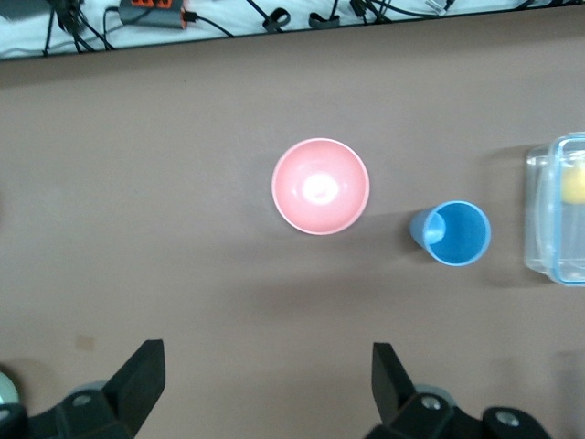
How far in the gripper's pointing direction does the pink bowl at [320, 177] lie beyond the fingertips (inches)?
That'd be 15.2 inches.
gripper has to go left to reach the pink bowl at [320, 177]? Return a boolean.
False
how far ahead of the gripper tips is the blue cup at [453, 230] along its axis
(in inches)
14.1 inches from the fingertips.
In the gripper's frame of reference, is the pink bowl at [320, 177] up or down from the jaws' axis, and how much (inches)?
Move 3.2 inches up.
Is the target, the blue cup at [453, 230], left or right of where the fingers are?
Right for the blue cup at [453, 230].
